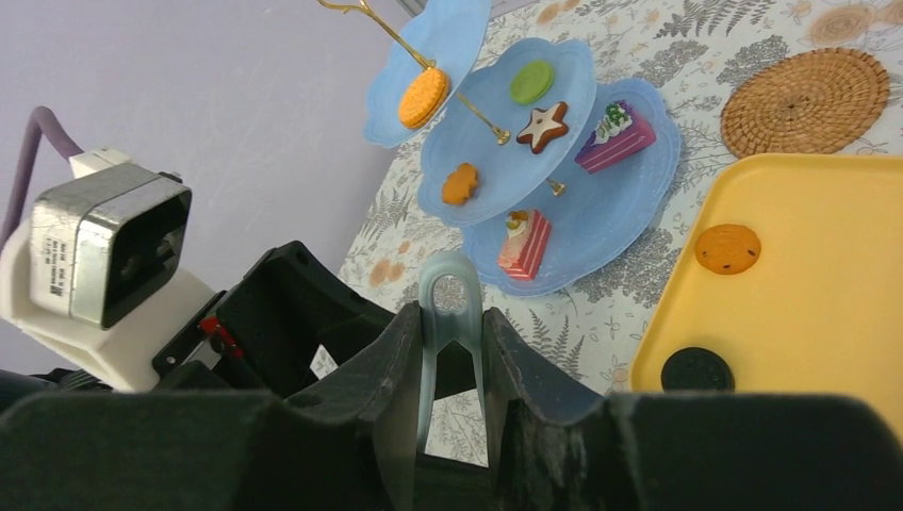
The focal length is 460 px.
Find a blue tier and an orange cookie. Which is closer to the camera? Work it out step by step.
Blue tier: pixel (515, 169), depth ≈ 40.1 cm
Orange cookie: pixel (728, 245), depth ≈ 34.3 cm
Compare the depths: 34.3 < 40.1
Closer: orange cookie
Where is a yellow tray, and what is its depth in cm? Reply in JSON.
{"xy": [798, 319], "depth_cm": 29.8}
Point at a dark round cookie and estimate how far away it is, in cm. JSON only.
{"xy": [694, 372], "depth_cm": 31.6}
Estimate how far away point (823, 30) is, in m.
0.374
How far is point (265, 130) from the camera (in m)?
0.712
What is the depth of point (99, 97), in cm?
57.6
